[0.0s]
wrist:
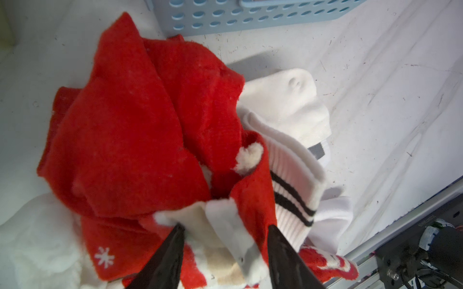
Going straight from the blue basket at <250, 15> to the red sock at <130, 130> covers 12.5 centimetres.
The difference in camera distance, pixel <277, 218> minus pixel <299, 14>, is -4.2 centimetres.
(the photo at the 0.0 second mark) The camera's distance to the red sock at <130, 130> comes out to 7.9 centimetres.
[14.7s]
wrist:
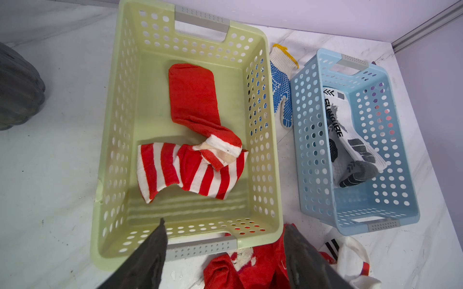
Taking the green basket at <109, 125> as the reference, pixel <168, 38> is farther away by 8.5 centimetres.
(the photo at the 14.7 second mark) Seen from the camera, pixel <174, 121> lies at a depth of 25.9 centimetres.
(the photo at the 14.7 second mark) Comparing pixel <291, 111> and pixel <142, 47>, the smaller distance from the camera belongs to pixel <142, 47>.
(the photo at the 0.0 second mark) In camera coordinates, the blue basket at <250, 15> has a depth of 13.2 centimetres.
